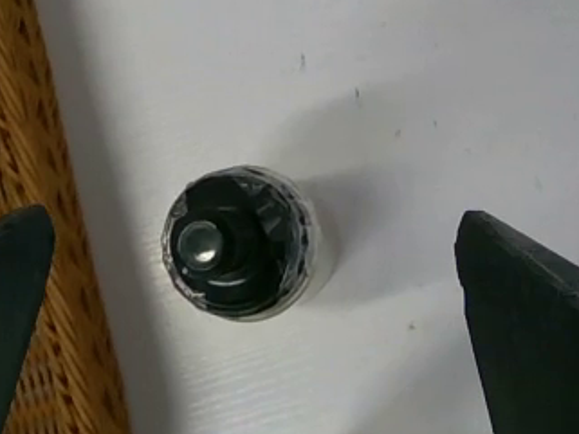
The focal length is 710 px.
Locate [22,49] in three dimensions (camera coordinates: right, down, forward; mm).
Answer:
(-146, -92, 376)

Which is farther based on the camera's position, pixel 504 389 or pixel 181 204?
pixel 181 204

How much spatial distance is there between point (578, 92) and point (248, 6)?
181 mm

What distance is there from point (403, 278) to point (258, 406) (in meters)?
0.099

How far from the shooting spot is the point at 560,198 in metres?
0.355

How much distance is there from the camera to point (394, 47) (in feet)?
1.222

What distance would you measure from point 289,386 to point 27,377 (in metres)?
0.142

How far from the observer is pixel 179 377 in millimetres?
385

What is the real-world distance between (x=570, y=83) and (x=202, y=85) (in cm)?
19.4

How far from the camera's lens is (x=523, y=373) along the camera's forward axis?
11.3 centimetres

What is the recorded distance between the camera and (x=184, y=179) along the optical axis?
38.9cm

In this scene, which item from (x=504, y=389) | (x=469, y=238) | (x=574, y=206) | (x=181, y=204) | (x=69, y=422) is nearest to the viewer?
(x=504, y=389)

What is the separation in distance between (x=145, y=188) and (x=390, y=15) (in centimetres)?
16.4

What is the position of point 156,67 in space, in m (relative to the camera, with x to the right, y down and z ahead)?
(-0.076, -0.085, 0.396)

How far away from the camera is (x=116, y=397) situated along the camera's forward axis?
37.7cm

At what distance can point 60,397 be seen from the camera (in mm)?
332

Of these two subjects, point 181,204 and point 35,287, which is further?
point 181,204

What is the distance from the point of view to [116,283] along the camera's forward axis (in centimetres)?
39.3

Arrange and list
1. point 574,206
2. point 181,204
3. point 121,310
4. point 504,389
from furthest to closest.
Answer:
point 121,310 > point 574,206 > point 181,204 > point 504,389

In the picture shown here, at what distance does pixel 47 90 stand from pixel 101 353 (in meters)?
0.148

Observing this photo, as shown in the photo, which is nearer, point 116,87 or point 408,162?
point 408,162

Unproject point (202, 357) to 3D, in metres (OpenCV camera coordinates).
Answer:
(-0.046, 0.073, 0.383)

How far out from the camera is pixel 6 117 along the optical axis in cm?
34.2
